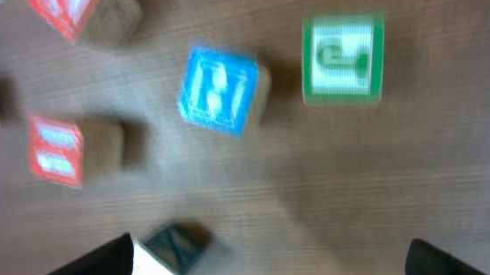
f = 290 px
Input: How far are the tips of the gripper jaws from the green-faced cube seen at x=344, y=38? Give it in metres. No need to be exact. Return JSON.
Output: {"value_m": 0.08}
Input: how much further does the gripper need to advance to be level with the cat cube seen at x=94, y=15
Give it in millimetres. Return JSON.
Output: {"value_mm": 73}
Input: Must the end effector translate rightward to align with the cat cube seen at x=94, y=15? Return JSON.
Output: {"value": false}
